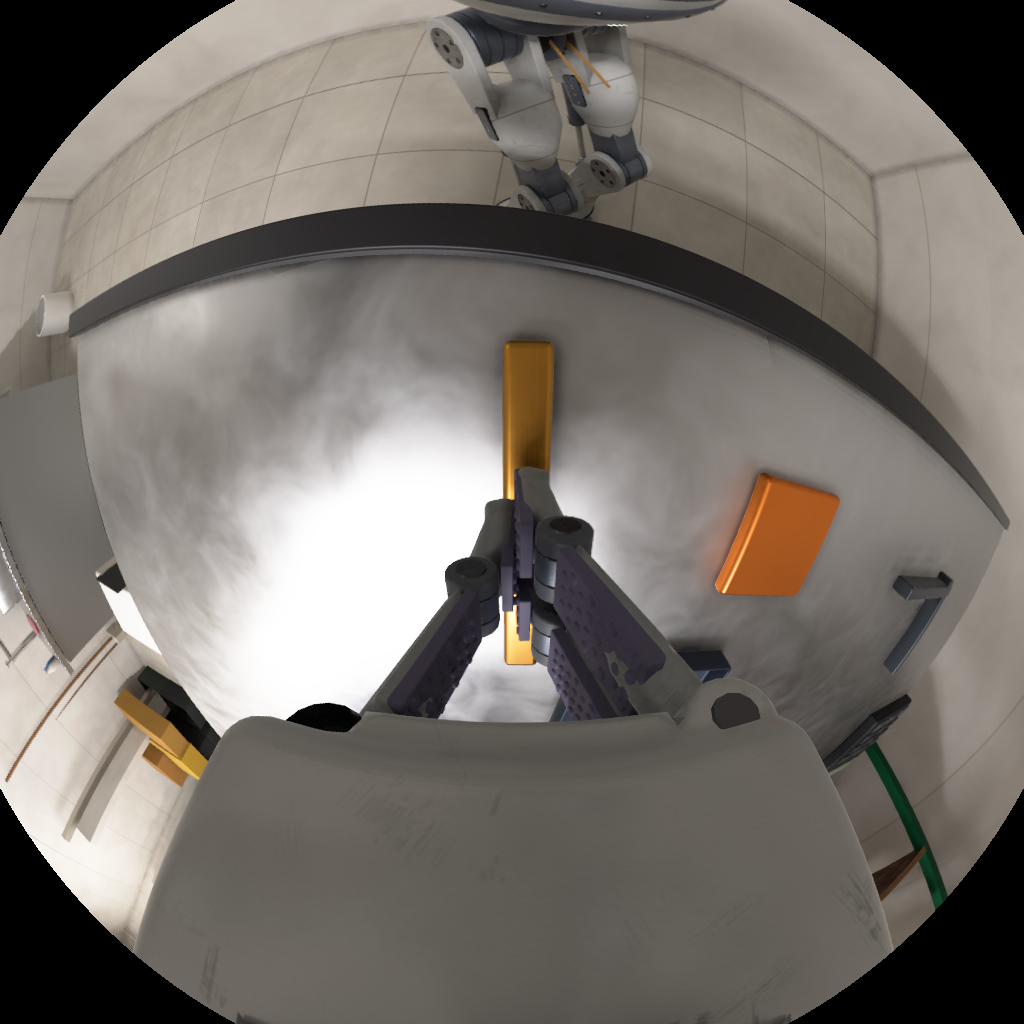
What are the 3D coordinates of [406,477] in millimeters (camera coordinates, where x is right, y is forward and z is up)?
(-56, 180, 18)

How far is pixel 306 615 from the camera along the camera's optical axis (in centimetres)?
22.5

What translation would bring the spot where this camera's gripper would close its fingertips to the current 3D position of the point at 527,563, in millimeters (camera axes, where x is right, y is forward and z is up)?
(3, -33, -5)

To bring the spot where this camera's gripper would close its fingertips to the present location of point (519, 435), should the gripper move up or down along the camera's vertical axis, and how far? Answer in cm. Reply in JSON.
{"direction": "up", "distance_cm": 4.3}

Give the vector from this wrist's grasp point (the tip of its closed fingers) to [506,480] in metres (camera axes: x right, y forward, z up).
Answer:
(-0.004, 0.030, 0.024)

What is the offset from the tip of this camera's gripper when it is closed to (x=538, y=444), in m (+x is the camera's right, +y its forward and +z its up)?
(0.010, 0.022, 0.039)

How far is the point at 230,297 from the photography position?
131 millimetres

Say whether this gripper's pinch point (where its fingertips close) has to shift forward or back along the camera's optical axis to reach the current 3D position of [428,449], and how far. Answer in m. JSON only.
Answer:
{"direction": "forward", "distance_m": 0.043}

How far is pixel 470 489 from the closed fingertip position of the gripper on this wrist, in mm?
61

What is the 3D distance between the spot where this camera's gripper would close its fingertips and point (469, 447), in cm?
6.4

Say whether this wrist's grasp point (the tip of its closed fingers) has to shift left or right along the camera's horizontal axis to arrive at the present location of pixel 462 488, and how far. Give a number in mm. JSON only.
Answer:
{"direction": "left", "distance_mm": 28}

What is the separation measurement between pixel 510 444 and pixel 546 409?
0.072ft

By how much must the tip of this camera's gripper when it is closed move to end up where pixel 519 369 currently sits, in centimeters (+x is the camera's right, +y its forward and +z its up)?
(0.2, 0.8, 6.9)

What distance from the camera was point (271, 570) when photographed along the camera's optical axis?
0.208m

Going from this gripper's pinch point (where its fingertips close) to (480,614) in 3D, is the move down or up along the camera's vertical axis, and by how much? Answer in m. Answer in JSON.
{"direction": "down", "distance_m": 0.018}

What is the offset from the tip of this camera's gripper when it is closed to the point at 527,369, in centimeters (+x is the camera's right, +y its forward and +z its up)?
(0.5, 0.8, 6.9)

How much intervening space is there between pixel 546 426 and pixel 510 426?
1.6 cm

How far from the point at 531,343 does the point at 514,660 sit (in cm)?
18.1

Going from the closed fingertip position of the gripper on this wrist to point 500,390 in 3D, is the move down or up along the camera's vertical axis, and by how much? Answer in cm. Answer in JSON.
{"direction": "up", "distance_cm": 6.8}

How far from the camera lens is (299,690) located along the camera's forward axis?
0.887ft
